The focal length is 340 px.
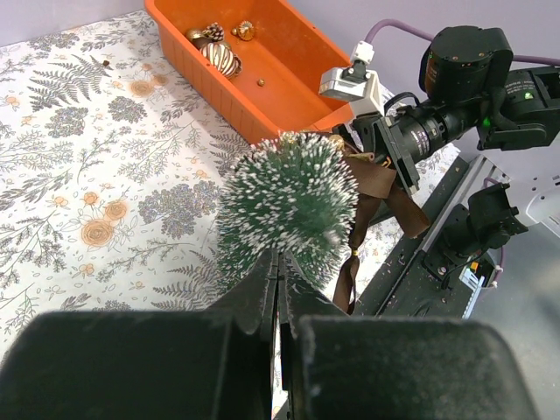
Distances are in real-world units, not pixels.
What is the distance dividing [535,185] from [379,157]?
1.064 feet

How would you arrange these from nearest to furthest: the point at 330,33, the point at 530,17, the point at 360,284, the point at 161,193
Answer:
the point at 161,193 → the point at 360,284 → the point at 530,17 → the point at 330,33

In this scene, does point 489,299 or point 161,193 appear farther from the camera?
point 489,299

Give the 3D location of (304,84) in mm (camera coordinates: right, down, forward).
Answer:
(49, -279, 736)

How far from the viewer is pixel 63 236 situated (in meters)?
0.445

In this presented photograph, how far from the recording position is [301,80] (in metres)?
0.738

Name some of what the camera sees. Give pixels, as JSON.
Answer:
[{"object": "frosted bristles", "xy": [289, 197]}]

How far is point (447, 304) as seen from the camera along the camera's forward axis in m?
0.584

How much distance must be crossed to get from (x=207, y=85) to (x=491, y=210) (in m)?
0.513

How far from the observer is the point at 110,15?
26.13 inches

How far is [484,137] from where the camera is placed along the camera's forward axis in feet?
1.229

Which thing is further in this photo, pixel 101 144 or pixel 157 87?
pixel 157 87

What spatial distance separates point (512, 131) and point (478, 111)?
4.1 centimetres

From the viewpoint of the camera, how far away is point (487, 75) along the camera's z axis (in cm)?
33.2

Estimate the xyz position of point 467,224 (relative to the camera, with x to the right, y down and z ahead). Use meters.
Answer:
(0.333, 0.020, 0.606)

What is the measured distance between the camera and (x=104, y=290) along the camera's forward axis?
0.430 meters

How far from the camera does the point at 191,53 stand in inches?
21.18

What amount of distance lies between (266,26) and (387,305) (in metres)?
0.620
